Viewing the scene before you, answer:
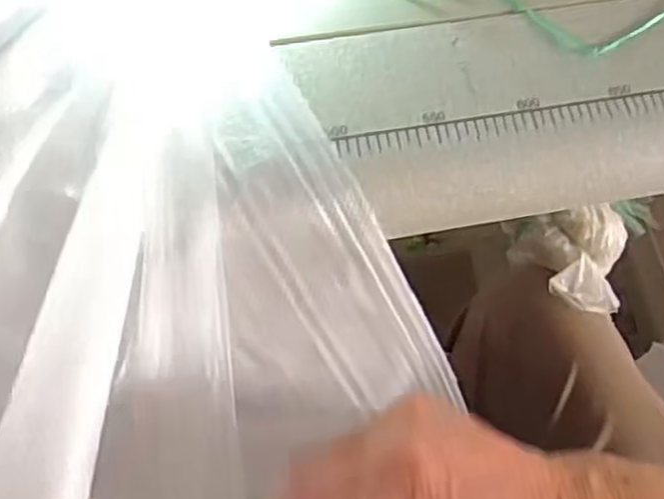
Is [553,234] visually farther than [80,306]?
Yes

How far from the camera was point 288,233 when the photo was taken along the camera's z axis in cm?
36.8

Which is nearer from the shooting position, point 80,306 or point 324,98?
point 80,306

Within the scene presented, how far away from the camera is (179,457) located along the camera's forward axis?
325 millimetres

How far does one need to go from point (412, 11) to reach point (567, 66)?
0.290 ft

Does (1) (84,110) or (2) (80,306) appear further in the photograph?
(1) (84,110)

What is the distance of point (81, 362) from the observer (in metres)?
0.29

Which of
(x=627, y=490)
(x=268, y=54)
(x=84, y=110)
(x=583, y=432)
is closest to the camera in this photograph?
(x=627, y=490)

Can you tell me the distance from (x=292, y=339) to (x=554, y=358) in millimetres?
199

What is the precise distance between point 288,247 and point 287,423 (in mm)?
108

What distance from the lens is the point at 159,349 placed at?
0.33 meters

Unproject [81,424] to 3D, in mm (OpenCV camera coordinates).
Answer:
(-89, 62, 283)

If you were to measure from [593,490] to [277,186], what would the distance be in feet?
0.63

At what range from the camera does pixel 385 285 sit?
38.5 cm

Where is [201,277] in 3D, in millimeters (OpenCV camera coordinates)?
(-58, 12, 348)

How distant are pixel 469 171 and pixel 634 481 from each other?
0.523ft

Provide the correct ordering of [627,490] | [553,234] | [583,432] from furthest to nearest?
[553,234] > [583,432] > [627,490]

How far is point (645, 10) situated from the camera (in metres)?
0.39

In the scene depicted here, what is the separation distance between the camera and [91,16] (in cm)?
37.4

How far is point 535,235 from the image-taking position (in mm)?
554

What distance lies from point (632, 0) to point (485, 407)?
285mm

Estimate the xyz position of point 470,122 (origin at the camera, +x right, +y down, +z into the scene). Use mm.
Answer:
(69, -63, 369)

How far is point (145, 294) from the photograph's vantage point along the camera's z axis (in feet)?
1.08
